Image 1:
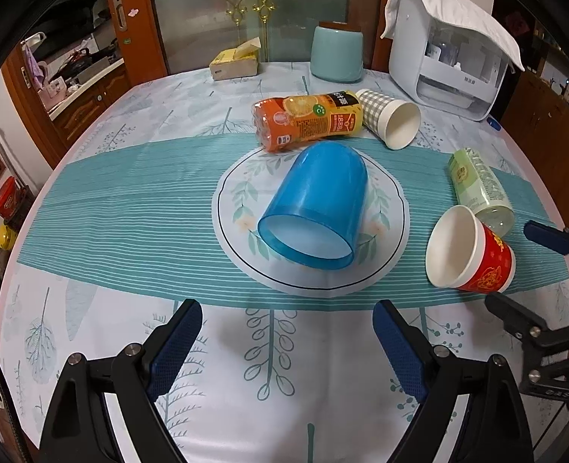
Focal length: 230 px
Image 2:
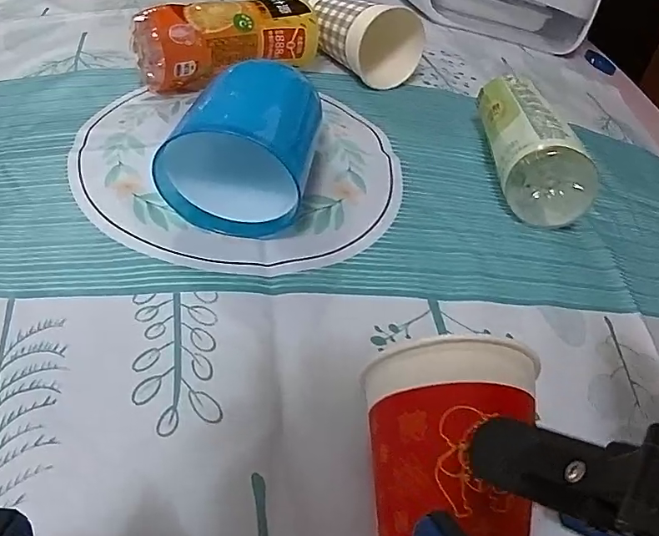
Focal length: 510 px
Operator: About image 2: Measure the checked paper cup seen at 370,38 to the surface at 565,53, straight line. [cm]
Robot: 39.3 centimeters
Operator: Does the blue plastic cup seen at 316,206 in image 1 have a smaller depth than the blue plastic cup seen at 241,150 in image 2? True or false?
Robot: true
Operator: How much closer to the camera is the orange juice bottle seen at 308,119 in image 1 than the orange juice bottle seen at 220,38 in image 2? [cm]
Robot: 8.8 centimeters
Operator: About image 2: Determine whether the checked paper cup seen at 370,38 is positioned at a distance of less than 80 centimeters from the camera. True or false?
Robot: true
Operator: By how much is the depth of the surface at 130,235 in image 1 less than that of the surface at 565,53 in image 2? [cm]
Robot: 39.7 centimeters
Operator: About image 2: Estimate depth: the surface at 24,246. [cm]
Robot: 23.1 centimeters
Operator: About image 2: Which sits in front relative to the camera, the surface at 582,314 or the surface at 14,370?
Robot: the surface at 14,370
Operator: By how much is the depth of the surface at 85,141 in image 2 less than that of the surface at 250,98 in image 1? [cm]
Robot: 6.6 centimeters
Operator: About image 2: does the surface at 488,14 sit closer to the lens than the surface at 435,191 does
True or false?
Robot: false
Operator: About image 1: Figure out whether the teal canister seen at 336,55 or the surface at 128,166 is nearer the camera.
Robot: the surface at 128,166
